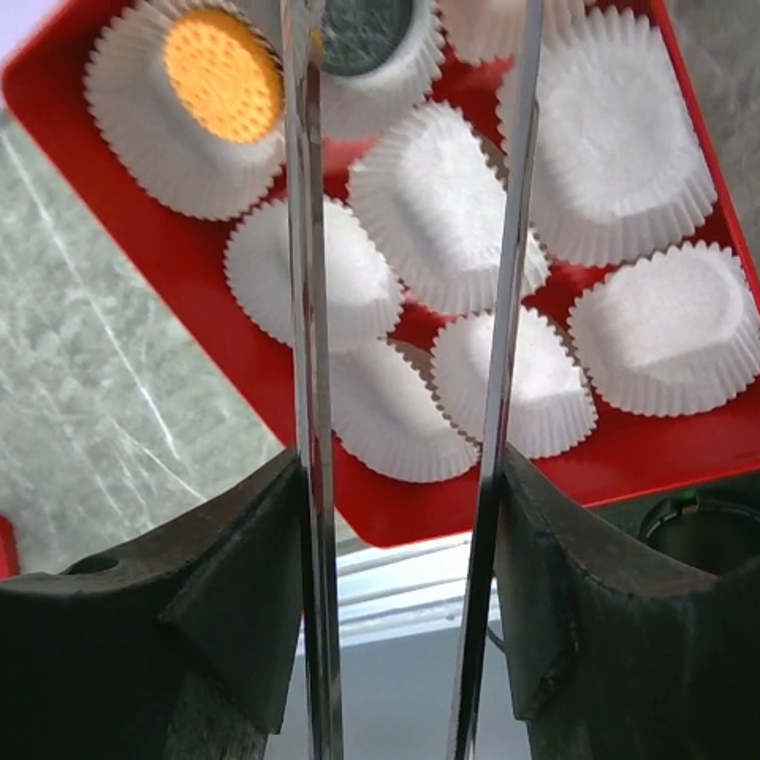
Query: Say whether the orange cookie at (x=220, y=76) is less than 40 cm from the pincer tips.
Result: yep
